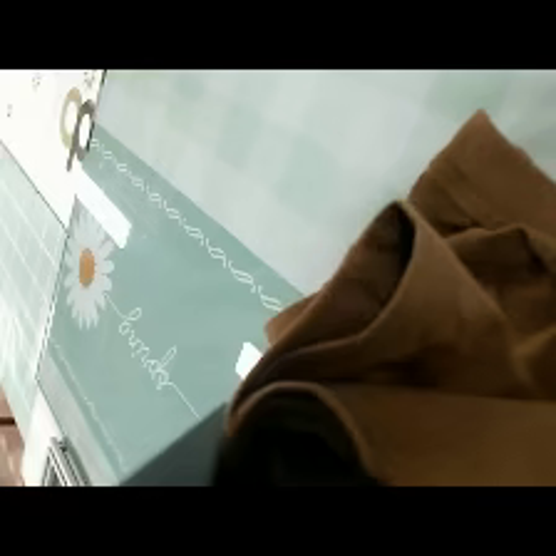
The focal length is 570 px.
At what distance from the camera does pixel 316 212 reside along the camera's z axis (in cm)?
32.5

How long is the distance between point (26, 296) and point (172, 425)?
1.380 feet

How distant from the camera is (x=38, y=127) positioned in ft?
2.405

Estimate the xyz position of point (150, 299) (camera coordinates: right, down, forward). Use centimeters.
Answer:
(-7.9, -0.8, 49.0)

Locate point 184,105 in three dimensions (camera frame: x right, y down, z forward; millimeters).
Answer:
(-44, -158, 441)

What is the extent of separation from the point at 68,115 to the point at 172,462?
0.594 metres

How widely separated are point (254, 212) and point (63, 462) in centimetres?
42.1

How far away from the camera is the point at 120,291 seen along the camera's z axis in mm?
540

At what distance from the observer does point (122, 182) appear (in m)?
0.534

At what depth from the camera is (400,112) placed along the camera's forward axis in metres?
0.277

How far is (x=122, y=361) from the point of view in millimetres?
537

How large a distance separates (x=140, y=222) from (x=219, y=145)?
0.132m

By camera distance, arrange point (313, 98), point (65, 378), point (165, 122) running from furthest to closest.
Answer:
point (65, 378) > point (165, 122) > point (313, 98)

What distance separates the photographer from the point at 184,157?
1.450 feet

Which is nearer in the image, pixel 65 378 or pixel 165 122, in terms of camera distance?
pixel 165 122

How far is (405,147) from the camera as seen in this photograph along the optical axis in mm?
275

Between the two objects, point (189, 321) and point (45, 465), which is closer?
point (189, 321)

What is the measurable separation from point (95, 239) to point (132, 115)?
0.136 m

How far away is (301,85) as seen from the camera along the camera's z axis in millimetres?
334

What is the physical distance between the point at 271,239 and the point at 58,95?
44.2 centimetres

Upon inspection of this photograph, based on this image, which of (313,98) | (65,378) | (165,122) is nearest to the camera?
(313,98)

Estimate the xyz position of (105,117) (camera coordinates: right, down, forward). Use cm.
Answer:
(-13.4, -18.9, 56.3)

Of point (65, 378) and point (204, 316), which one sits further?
point (65, 378)
